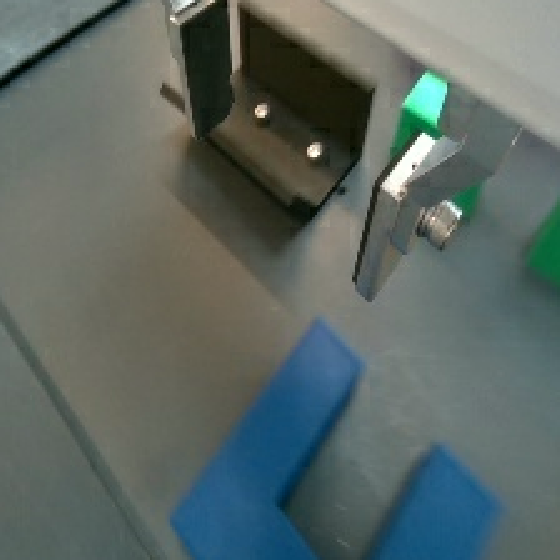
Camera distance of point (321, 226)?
That's 26.5 centimeters.
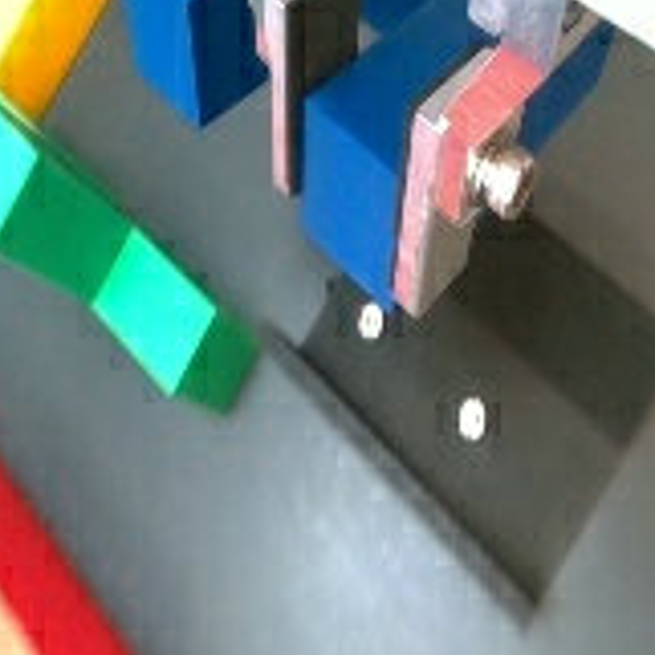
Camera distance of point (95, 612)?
That's 28.2 centimeters.
